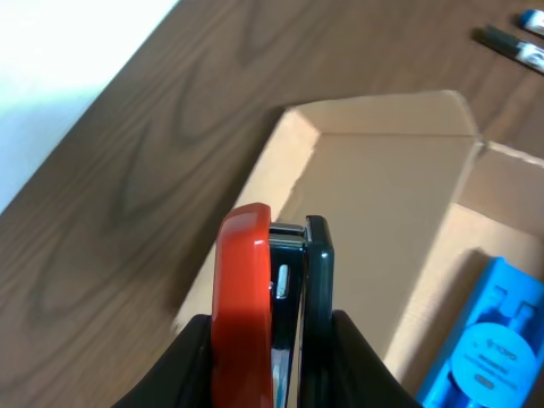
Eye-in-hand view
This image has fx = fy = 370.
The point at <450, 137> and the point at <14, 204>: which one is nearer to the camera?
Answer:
the point at <450, 137>
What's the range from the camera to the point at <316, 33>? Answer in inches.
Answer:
14.3 inches
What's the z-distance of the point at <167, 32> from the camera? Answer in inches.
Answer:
15.1 inches
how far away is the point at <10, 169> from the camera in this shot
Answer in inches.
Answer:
13.6 inches
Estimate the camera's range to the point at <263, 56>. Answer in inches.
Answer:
14.3 inches
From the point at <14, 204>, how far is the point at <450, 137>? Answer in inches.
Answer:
15.1 inches
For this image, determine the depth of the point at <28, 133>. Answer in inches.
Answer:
13.5 inches
